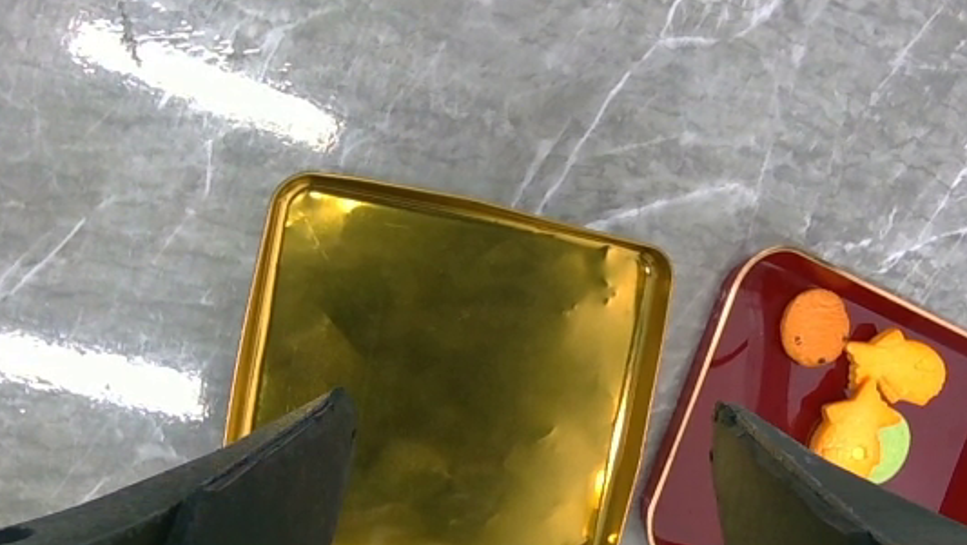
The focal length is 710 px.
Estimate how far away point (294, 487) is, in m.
0.12
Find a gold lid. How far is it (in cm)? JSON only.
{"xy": [432, 415], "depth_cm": 30.9}
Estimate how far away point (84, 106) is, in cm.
24.8
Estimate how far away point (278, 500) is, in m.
0.11
